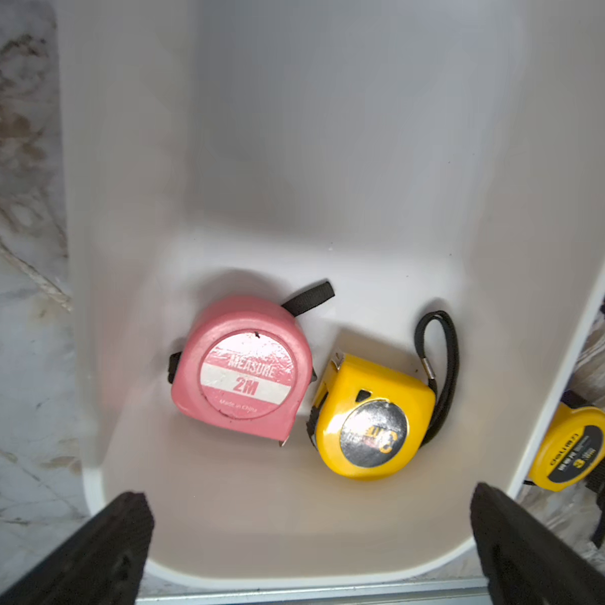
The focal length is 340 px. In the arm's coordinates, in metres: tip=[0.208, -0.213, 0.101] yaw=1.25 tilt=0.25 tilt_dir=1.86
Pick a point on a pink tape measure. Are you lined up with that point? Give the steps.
Pink tape measure: at (241, 372)
Going straight down, the gripper lands at: (282, 386)
Error right in the image ≈ -0.018 m
Error up in the image ≈ 0.008 m
Image right, in the arm's axes = (cos(yaw), sin(yaw)) = (cos(1.25), sin(1.25)) = (0.315, 0.949)
Image up, in the arm's axes = (-sin(yaw), cos(yaw)) = (-0.949, 0.315)
Move = error right × image right + error up × image up = -0.018 × (0.315, 0.949) + 0.008 × (-0.949, 0.315) = (-0.013, -0.015) m
New position = tip + move = (0.208, -0.213) + (-0.013, -0.015) = (0.195, -0.228) m
Length of the move = √((-0.013)² + (-0.015)²) = 0.01985 m
Lined up (within 0.02 m)? 0.01985 < 0.02, so yes
